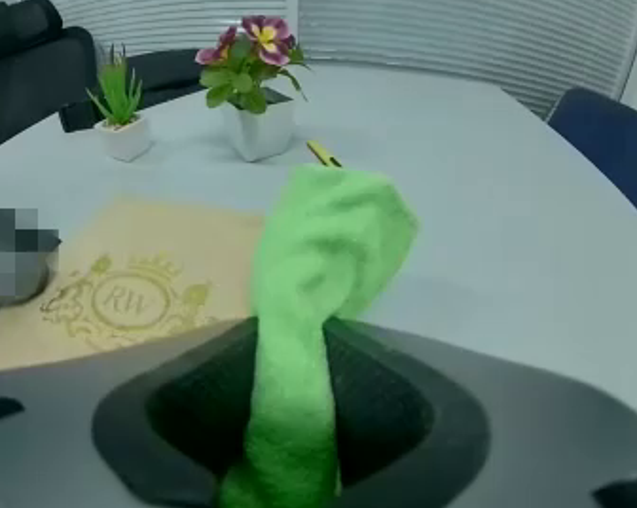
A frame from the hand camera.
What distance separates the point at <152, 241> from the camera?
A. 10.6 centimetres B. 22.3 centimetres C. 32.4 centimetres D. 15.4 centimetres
D. 15.4 centimetres
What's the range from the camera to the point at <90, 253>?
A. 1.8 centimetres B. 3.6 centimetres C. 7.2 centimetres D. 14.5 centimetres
D. 14.5 centimetres
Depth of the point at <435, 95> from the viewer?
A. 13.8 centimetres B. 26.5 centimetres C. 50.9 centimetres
C. 50.9 centimetres
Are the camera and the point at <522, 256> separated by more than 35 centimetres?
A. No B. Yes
A. No
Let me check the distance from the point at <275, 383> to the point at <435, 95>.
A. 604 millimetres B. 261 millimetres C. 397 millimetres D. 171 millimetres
A. 604 millimetres
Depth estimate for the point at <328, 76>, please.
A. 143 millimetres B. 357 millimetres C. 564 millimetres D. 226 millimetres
C. 564 millimetres
